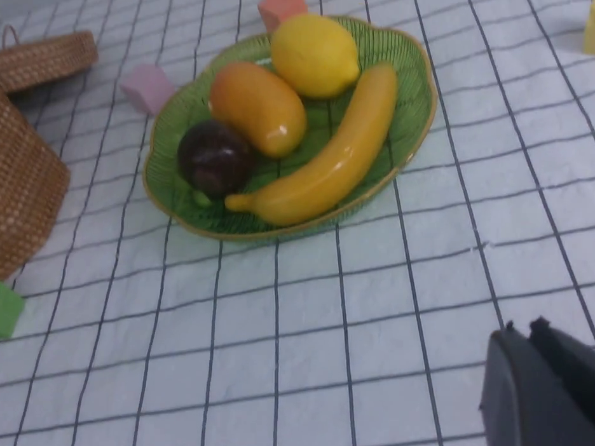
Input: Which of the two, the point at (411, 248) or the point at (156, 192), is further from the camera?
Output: point at (156, 192)
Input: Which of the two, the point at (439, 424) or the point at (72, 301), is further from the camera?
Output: point at (72, 301)
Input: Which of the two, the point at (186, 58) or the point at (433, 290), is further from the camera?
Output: point at (186, 58)
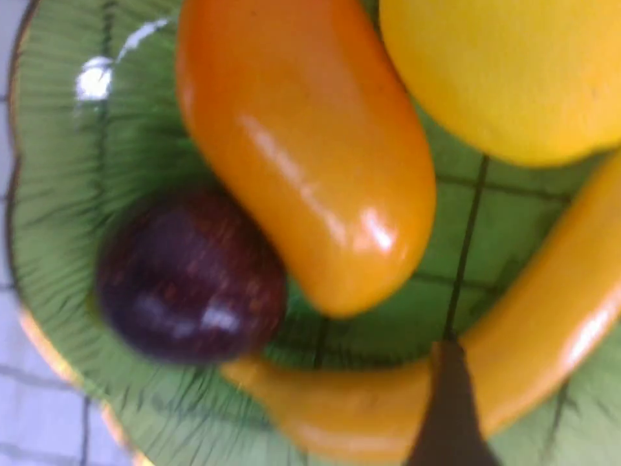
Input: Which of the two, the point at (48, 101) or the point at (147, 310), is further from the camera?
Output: point at (48, 101)
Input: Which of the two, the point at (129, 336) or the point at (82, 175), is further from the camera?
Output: point at (82, 175)
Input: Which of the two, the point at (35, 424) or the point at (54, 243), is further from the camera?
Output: point at (35, 424)
